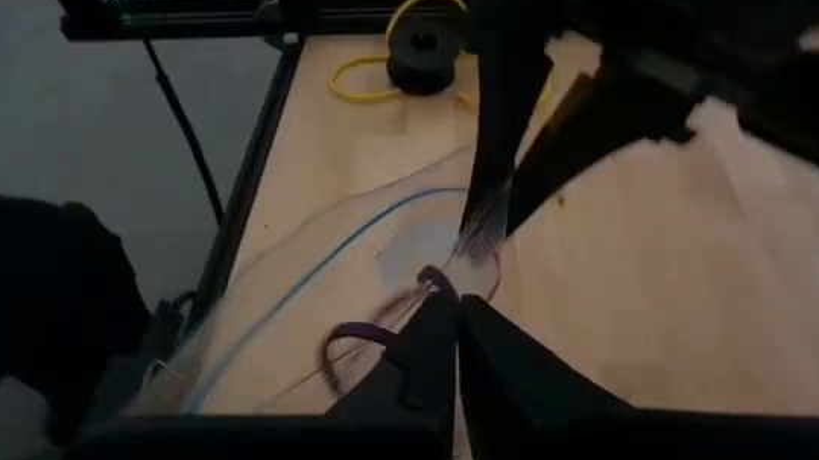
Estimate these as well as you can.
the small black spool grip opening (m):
0.059
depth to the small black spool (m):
0.463
